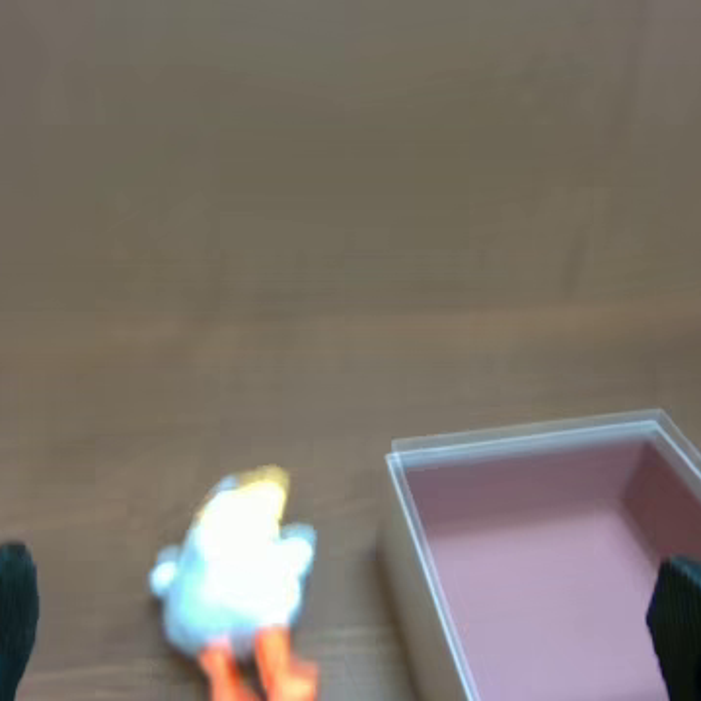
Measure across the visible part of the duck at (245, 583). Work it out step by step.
Actual span ~ 9.6 cm
Endpoints: (150, 583), (304, 583)
Span in the image = 304 - 150 = 154 px
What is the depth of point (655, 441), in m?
0.418
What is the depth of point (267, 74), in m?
0.541
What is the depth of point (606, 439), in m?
0.418
